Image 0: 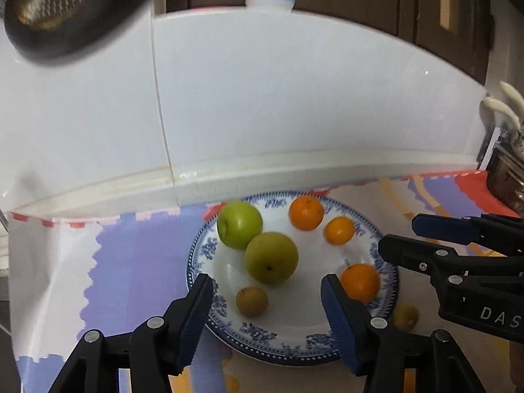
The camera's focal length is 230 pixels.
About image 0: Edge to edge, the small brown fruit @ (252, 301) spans 28 millimetres.
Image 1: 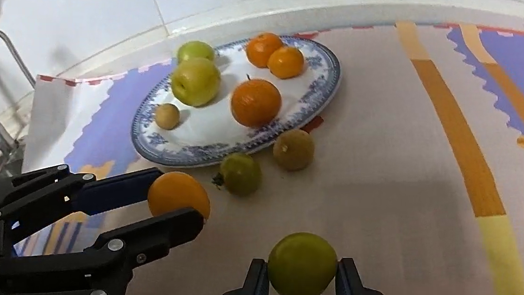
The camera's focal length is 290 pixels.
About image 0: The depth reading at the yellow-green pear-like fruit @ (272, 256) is 191 millimetres.
